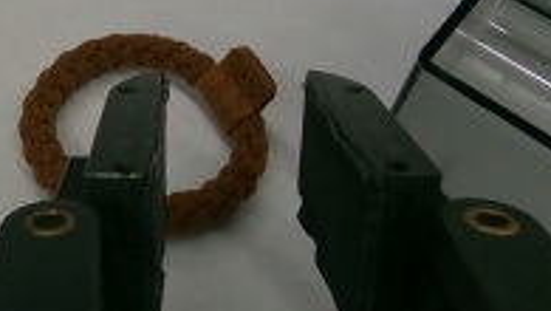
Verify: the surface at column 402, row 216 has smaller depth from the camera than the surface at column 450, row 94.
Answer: Yes
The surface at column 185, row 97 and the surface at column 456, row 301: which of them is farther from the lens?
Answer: surface at column 185, row 97
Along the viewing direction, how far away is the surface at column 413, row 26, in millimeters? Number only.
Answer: 162
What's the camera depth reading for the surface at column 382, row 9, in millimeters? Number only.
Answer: 164
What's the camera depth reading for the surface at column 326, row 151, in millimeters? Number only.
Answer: 88
